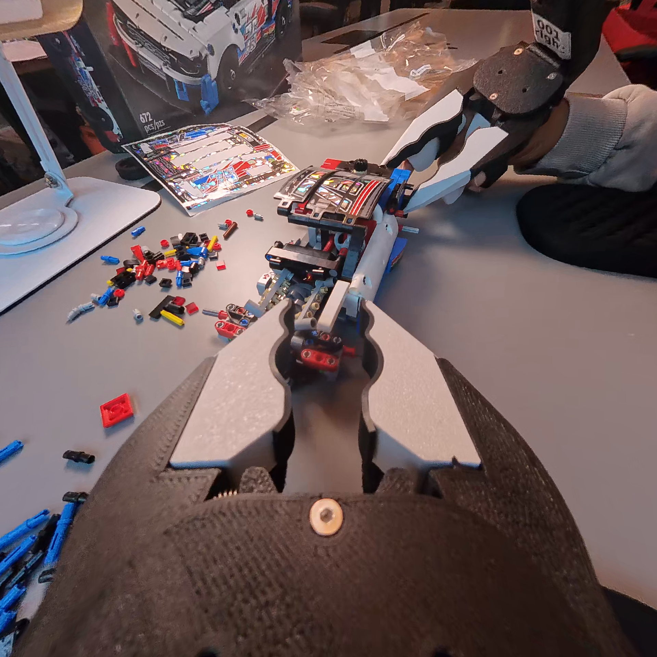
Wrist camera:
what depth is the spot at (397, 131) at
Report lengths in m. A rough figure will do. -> 0.45 m
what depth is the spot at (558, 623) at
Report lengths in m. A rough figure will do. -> 0.04 m
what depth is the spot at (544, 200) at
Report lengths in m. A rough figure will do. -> 0.29 m
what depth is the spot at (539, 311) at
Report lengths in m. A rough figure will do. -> 0.22 m
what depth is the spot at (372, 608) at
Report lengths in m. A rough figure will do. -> 0.04 m
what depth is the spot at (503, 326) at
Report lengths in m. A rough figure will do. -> 0.21 m
